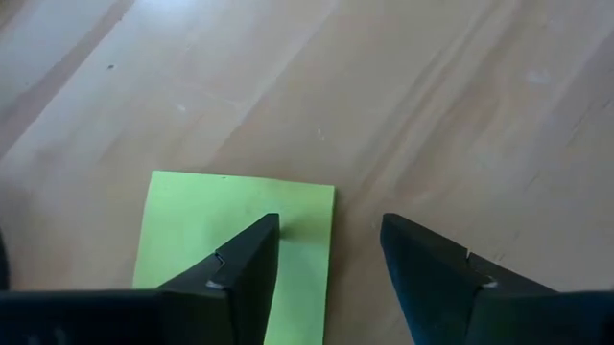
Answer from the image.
Input: Now determine: the spot at pixel (167, 114) or the spot at pixel (384, 280), which is farther from the camera? Answer in JSON.
Output: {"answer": "spot at pixel (167, 114)"}
Input: The spot at pixel (582, 261) or the spot at pixel (215, 145): which one is nearer the camera? Answer in JSON.
Output: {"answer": "spot at pixel (582, 261)"}
Input: is the spot at pixel (162, 74) closer than 6 centimeters to the camera
Answer in JSON.
Output: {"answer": false}
Input: Is the spot at pixel (102, 221) or is the spot at pixel (548, 164) the farther one from the camera? Answer in JSON.
Output: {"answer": "spot at pixel (102, 221)"}
